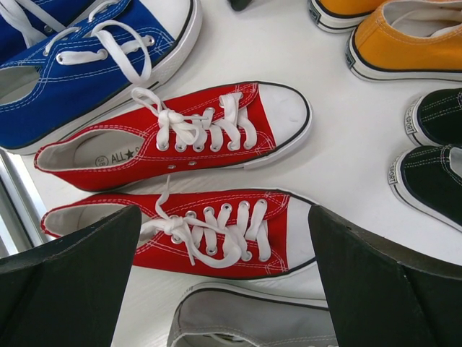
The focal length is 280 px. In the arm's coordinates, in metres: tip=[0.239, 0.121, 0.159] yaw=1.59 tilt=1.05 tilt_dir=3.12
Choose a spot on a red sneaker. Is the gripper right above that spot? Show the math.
Red sneaker: at (246, 124)
Going straight down, the gripper lands at: (218, 219)
Error right in the picture ≈ 0.025 m
Error up in the picture ≈ 0.086 m
Picture right, in the arm's axes = (cos(yaw), sin(yaw)) = (cos(1.59), sin(1.59)) = (-0.019, 1.000)
Picture up, in the arm's axes = (-sin(yaw), cos(yaw)) = (-1.000, -0.019)
Move = error right × picture right + error up × picture up = 0.025 × (-0.019, 1.000) + 0.086 × (-1.000, -0.019) = (-0.086, 0.023) m
Target = tip + move = (0.239, 0.121) + (-0.086, 0.023) = (0.153, 0.144) m
Distance to move = √((-0.086)² + 0.023²) = 0.089 m
Lined up (within 0.02 m)? 0.089 ≥ 0.02, so no
